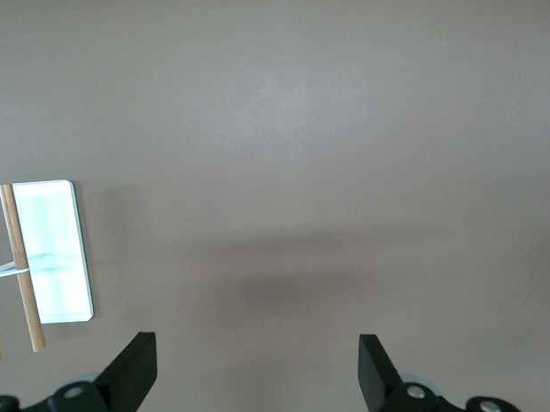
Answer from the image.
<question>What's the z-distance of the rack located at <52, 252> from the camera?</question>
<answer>Close to 56.8 centimeters.</answer>
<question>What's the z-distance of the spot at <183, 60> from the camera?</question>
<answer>Close to 52.0 centimeters.</answer>
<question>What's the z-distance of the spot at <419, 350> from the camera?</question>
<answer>Close to 56.7 centimeters.</answer>
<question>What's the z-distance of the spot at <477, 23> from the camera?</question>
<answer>Close to 49.2 centimeters.</answer>
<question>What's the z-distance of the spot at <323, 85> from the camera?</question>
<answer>Close to 51.4 centimeters.</answer>
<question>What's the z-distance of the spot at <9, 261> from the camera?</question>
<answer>Close to 58.1 centimeters.</answer>
